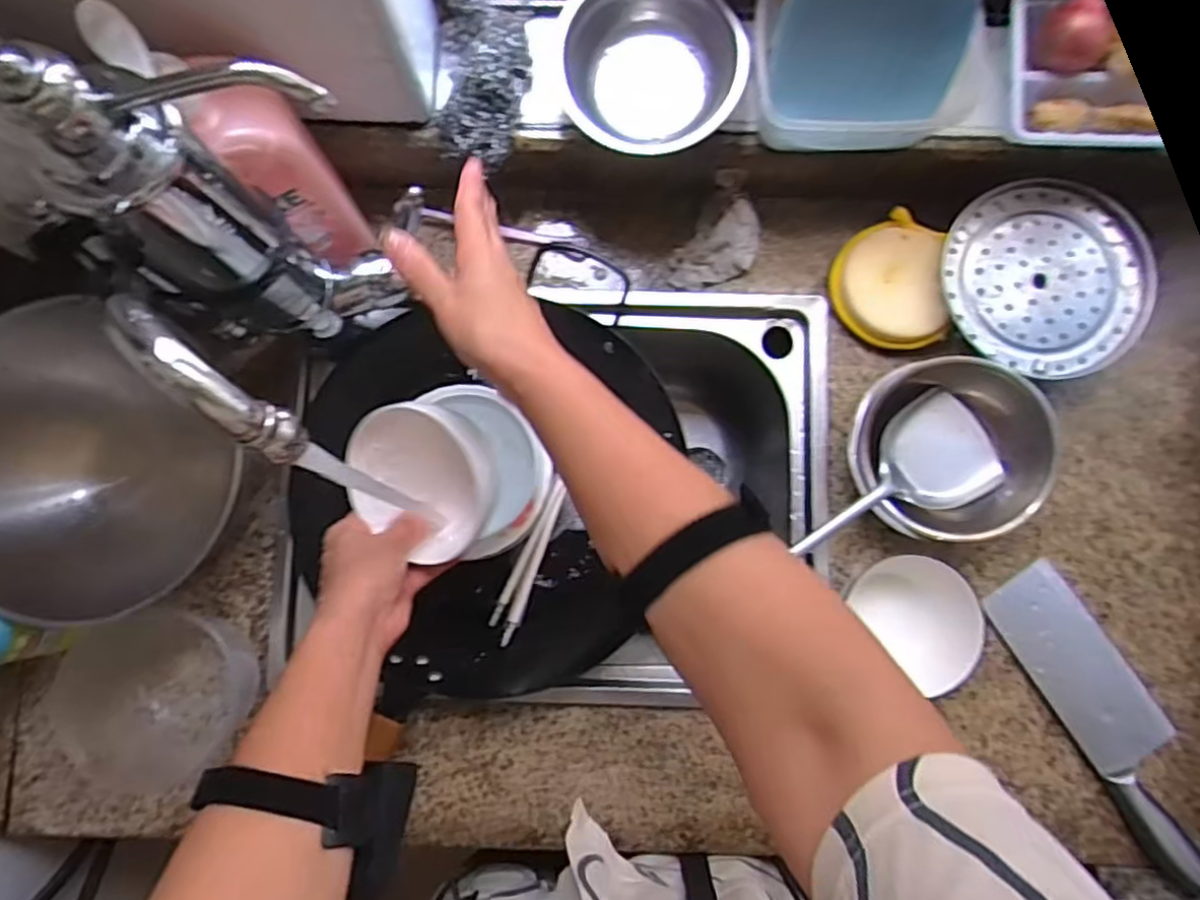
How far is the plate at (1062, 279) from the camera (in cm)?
60.6
